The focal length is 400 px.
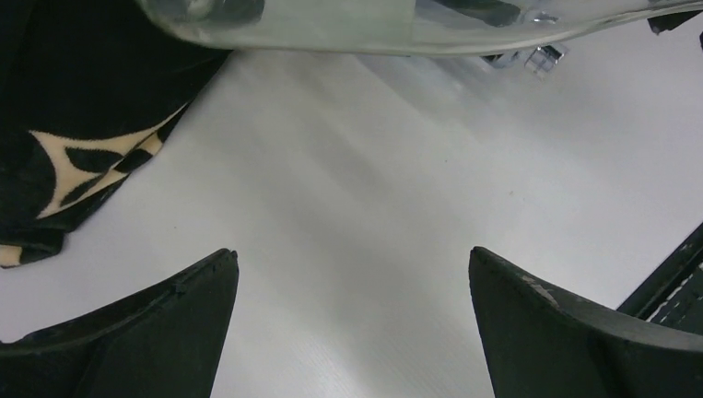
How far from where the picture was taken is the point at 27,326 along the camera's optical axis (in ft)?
1.312

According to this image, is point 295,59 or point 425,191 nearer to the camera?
point 425,191

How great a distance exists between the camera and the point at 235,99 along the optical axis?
0.448 meters

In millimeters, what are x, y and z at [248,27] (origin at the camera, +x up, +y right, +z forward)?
(81, -49, 190)

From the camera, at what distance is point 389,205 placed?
0.404 meters

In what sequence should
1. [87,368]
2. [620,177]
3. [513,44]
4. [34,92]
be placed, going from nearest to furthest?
[87,368], [513,44], [34,92], [620,177]

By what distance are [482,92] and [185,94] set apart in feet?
1.010

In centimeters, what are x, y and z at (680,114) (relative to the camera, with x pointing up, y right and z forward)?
(8.8, 34.2, 40.7)

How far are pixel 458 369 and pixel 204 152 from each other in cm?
34.0

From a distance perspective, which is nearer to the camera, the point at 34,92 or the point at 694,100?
the point at 34,92

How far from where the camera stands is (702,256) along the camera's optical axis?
0.370 metres

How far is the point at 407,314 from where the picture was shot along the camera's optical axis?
0.376 meters

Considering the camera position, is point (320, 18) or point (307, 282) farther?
point (307, 282)

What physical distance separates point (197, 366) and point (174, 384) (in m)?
0.013

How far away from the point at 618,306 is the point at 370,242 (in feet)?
0.787

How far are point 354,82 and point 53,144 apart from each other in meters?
0.287

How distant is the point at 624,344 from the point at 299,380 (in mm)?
350

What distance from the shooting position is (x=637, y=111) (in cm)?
41.1

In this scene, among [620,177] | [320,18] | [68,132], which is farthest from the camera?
[620,177]

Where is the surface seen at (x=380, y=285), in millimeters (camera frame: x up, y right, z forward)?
(-84, 28, 385)

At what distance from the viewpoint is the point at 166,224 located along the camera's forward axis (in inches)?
16.41

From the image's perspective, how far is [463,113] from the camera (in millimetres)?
424

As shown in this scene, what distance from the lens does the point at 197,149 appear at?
43.6 centimetres
